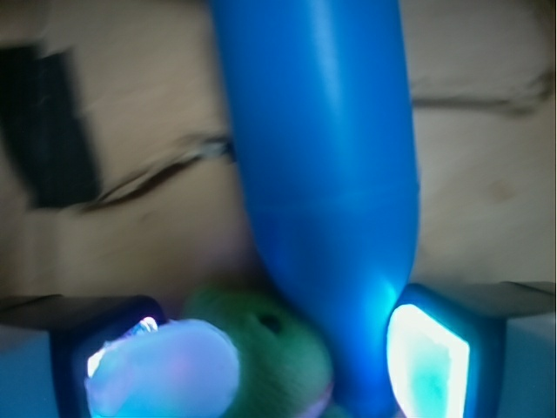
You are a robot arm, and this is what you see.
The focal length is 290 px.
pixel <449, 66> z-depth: 3.2 inches
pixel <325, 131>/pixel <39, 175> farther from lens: Pixel <39, 175>
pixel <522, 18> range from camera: 3.1 inches
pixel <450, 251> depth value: 3.2 inches
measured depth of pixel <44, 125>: 3.4 inches
